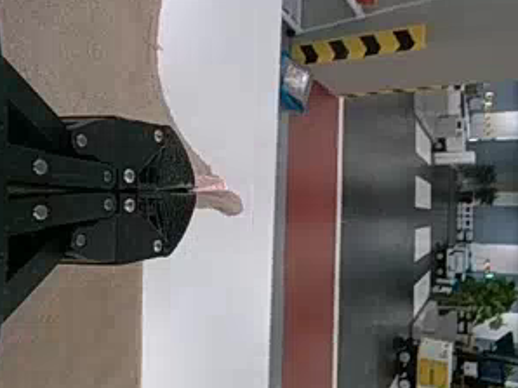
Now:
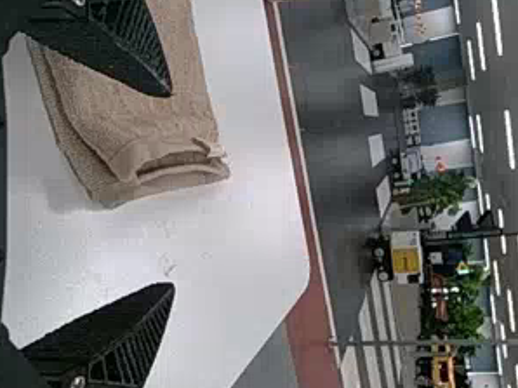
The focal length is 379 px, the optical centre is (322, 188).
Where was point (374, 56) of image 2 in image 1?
[436, 148]
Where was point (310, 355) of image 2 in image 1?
out of view
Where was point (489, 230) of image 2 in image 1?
out of view
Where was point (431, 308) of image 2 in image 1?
out of view
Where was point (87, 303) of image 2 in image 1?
out of view
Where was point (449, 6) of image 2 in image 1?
out of view
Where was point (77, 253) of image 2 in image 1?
out of view
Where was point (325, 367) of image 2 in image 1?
out of view
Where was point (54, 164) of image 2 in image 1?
out of view
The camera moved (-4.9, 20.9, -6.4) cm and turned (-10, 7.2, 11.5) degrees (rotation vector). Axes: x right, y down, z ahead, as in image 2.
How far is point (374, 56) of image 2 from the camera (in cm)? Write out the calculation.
Same point in image 1: (436, 148)
Lens distortion: small
Corrected for the turn = (436, 148) rotated by (10, -7.2, -11.5) degrees = (372, 64)
Shift in y = 64 - 56 = 8 px, too small to triangulate
Depth by eye ≈ 894.4 cm
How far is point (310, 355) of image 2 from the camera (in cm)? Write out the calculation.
Same point in image 1: out of view, so can't triangulate
Depth by eye ≈ 294.1 cm
